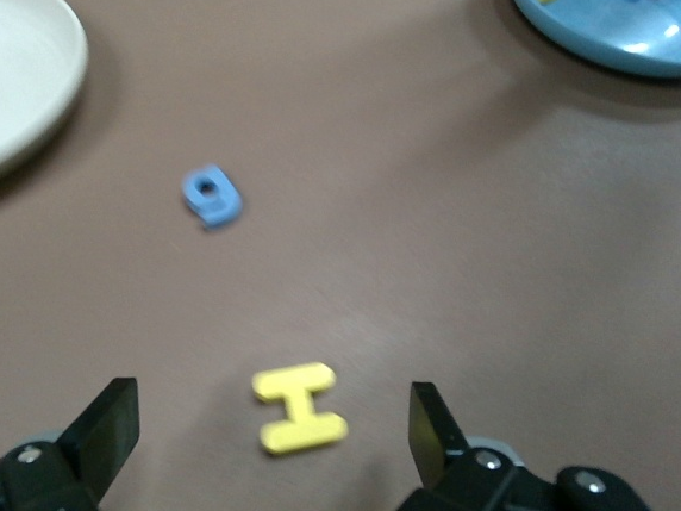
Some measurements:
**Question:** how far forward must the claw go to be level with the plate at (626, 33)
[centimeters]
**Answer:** 21.6

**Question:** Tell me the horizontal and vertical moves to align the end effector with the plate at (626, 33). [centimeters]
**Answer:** 26.5 right / 19.9 up

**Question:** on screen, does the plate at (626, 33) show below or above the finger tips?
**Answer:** above

